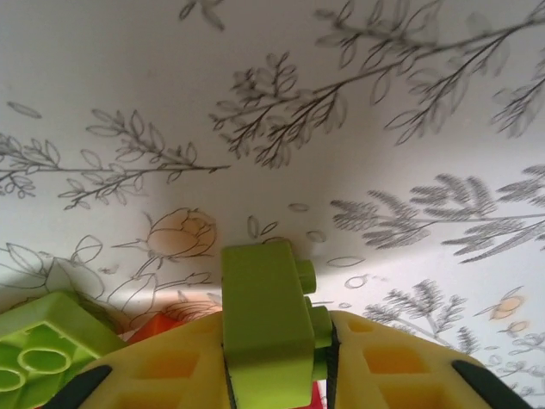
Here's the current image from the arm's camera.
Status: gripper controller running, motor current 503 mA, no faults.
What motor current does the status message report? 503 mA
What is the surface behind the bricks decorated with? Line drawings of leafy sprigs and flowers
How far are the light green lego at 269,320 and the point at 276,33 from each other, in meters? ~0.060 m
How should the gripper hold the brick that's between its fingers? Firmly, by its opposite flat sides
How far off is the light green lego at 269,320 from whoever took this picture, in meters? ~0.076 m
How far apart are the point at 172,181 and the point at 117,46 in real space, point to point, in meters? ~0.030 m
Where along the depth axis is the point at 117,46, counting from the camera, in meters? ~0.062 m
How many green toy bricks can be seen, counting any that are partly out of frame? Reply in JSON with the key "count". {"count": 2}
